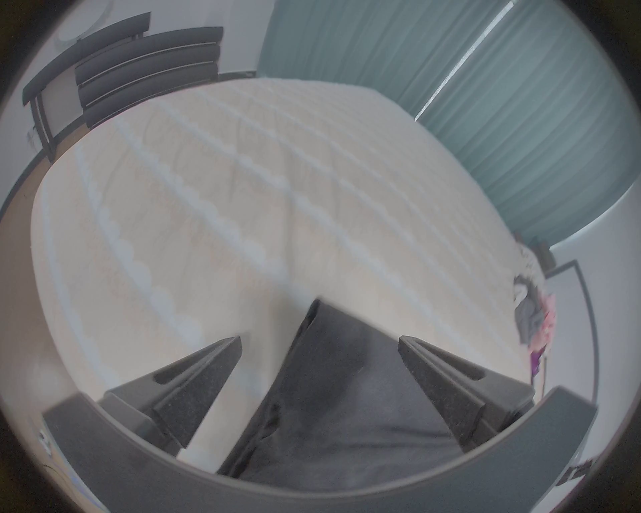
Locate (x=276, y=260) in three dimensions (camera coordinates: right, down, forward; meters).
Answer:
(-0.038, 0.003, 0.147)

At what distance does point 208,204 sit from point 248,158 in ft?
0.27

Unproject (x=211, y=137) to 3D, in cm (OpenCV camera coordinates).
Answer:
(-14.3, -15.7, 17.5)

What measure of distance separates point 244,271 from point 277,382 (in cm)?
8.9

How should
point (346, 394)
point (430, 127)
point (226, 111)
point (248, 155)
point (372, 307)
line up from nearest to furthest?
point (346, 394)
point (372, 307)
point (248, 155)
point (226, 111)
point (430, 127)

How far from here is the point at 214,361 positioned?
0.213 ft

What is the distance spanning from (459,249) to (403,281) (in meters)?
0.21

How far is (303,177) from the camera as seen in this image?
0.655 ft

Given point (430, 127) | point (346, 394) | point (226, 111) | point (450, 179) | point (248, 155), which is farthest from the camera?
point (430, 127)

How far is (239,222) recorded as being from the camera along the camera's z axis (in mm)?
146

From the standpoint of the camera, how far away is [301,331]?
0.13 m

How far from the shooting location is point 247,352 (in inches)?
4.34

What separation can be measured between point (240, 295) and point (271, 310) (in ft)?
0.09

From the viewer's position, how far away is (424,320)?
7.20 inches

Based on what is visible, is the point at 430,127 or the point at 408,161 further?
the point at 430,127

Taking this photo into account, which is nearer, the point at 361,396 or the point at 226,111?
the point at 361,396

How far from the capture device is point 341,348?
133 millimetres

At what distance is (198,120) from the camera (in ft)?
0.59

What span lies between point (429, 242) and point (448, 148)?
52.45 inches

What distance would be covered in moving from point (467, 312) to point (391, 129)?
1.745 ft

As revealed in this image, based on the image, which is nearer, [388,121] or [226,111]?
[226,111]

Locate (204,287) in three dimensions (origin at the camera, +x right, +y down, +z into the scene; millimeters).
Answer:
(-88, 23, 115)

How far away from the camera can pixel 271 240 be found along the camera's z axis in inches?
5.96
